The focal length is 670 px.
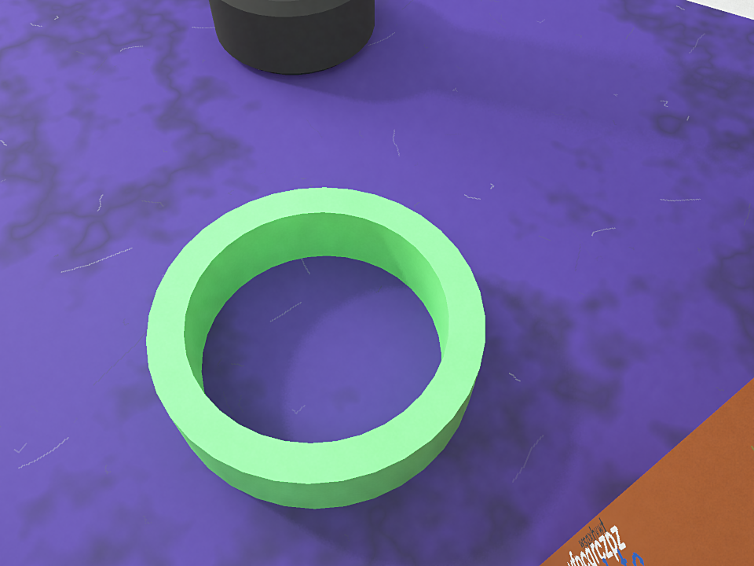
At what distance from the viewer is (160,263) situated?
0.756ft

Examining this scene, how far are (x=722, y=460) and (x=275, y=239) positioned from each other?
0.519ft

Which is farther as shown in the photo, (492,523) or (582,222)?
(582,222)

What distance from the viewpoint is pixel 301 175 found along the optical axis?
0.25m

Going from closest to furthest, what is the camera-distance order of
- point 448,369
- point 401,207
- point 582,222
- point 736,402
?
point 736,402 < point 448,369 < point 401,207 < point 582,222

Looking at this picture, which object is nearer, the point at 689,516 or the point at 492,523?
the point at 689,516

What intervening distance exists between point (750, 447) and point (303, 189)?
16.2cm

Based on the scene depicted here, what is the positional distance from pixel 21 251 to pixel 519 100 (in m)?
0.20

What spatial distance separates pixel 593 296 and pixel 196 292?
12.9cm

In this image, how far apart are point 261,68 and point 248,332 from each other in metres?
0.12

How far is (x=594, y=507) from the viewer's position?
187 mm

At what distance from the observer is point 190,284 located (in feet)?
0.65

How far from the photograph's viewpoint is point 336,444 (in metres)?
0.17

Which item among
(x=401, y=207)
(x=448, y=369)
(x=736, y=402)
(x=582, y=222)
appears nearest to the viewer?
(x=736, y=402)

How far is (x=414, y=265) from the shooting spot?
0.701ft

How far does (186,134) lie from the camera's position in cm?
26.4

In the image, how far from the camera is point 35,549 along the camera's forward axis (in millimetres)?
180

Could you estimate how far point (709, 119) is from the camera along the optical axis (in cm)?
27.2

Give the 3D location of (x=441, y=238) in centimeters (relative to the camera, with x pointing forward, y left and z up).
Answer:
(20.8, -2.0, 1.4)

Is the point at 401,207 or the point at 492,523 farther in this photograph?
the point at 401,207

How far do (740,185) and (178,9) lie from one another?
0.25m

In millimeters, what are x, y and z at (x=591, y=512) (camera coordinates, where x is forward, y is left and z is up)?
(186, -60, -64)

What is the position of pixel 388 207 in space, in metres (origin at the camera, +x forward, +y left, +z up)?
(0.214, -0.004, 0.024)
